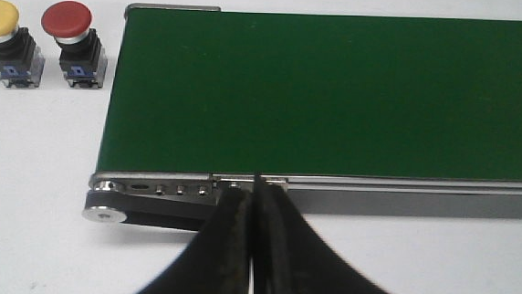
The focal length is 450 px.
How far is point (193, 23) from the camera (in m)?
0.373
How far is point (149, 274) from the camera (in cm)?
33.4
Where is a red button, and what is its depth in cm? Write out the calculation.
Pixel: (67, 18)
Opposite edges: (42, 19), (91, 19)
Size in the image = 91 − 42 = 49 px
Actual size ≈ 3.8 cm
Distance = focal length × actual size / size in the image = 450 × 3.8 / 49 = 34.9 cm
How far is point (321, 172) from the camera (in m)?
0.305
